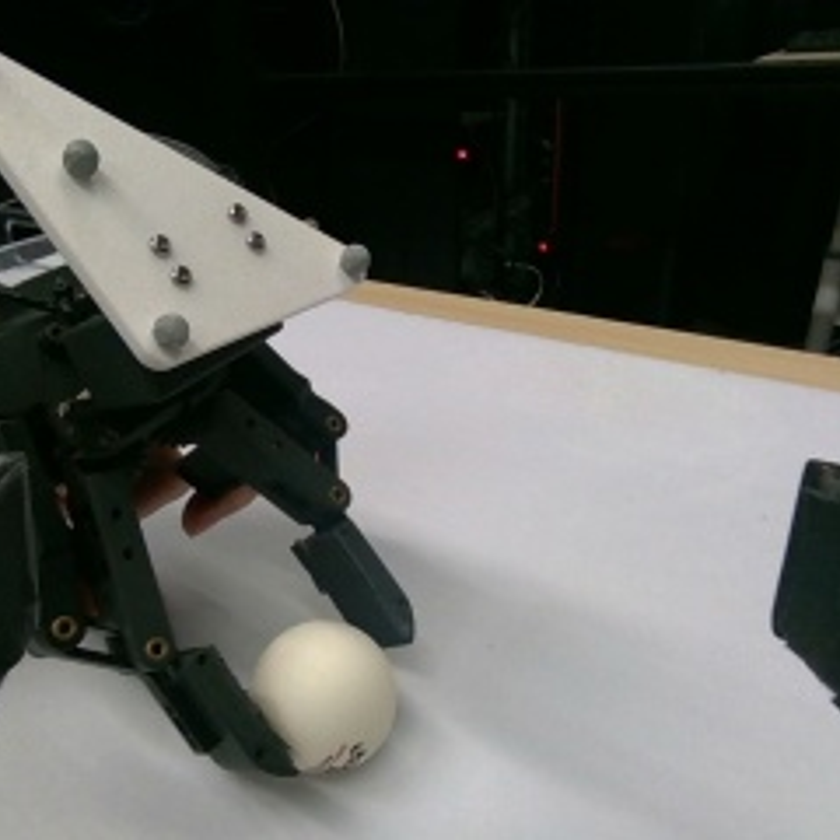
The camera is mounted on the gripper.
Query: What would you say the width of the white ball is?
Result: 3.4 centimetres
